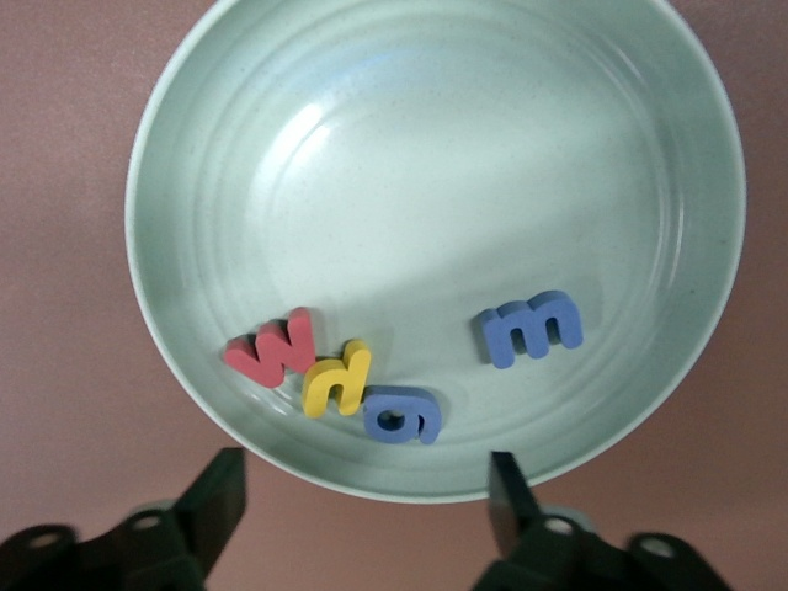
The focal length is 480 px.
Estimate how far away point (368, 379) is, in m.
0.201
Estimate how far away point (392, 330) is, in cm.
19.2
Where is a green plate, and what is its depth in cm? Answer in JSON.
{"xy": [245, 149], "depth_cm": 16.2}
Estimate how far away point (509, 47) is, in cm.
14.8
